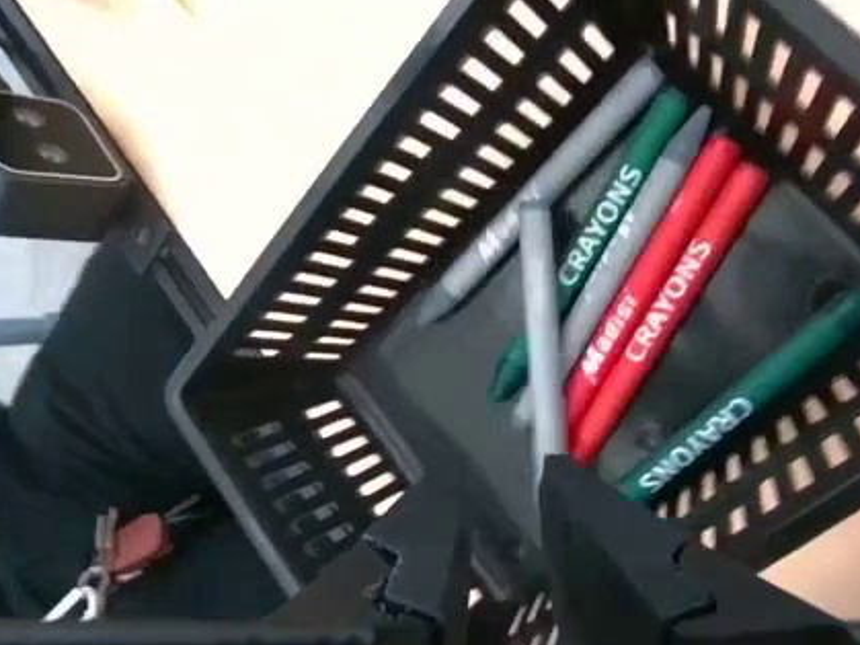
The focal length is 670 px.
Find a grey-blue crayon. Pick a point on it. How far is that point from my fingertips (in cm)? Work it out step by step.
Where the fingertips would meet: pixel (513, 479), depth ≈ 10.9 cm
Grey-blue crayon: pixel (639, 85), depth ≈ 15.7 cm
Ahead = object depth − fingertip depth = 15.7 − 10.9 = 4.8 cm
Right of the fingertips ≈ 3.5 cm
Down from the fingertips ≈ -8.5 cm
Straight-line distance = √(ahead² + right² + down²) = √(4.8² + 3.5² + (-8.5)²) = 10.4 cm
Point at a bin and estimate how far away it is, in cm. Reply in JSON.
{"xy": [333, 411], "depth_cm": 19.6}
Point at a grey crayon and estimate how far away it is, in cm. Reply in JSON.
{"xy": [538, 231], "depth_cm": 16.5}
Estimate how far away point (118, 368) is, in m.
0.26
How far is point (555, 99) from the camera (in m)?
0.15
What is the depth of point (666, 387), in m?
0.16
